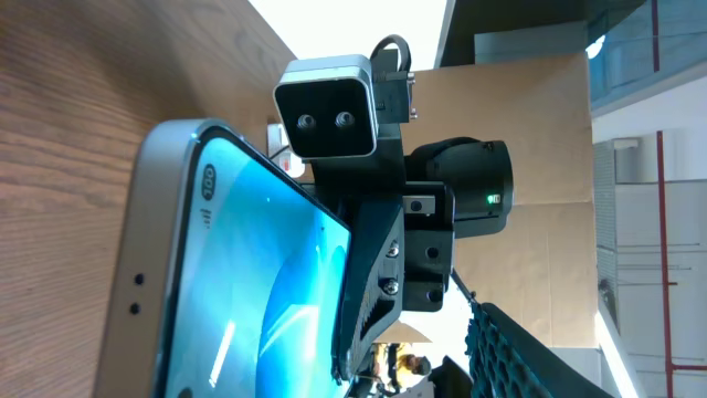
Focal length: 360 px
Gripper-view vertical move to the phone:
up
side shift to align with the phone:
left: 2.2cm
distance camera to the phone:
6.6cm
